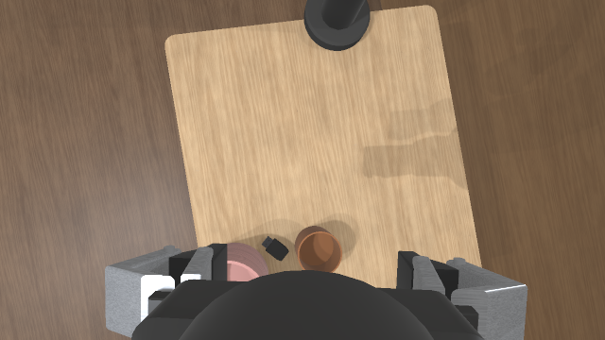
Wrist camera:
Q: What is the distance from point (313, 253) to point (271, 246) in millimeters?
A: 57
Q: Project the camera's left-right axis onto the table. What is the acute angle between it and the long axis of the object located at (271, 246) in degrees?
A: 39
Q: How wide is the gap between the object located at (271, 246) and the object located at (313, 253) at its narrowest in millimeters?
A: 8
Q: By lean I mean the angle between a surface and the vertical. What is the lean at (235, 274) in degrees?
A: 90
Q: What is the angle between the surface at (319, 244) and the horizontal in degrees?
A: 0
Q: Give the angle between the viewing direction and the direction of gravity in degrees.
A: 6
